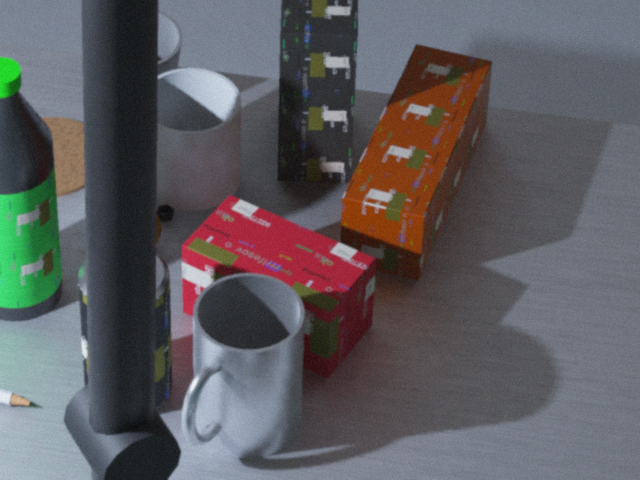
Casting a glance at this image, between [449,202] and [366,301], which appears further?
[449,202]

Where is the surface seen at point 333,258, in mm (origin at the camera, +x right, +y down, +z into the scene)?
(10, 14, 1819)

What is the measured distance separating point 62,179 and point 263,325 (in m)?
0.28

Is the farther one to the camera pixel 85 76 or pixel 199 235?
pixel 199 235

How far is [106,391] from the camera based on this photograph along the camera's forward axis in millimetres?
1543

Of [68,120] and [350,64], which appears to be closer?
[350,64]

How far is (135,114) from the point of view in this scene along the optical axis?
138.6cm

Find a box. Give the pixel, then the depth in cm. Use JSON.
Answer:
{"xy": [317, 90], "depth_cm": 192.0}

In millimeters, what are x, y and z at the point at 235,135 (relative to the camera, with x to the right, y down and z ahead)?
(-68, -84, 1934)

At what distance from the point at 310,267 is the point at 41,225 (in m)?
0.20

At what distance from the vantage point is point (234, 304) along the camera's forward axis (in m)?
1.77

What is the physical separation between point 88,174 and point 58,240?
425mm

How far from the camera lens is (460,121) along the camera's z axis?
1942 millimetres

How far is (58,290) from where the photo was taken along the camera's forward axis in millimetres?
1875

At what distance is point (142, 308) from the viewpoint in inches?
58.98

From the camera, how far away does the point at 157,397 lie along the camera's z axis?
1.79 m

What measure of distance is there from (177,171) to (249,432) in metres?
0.27

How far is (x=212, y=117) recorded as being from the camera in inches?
78.27
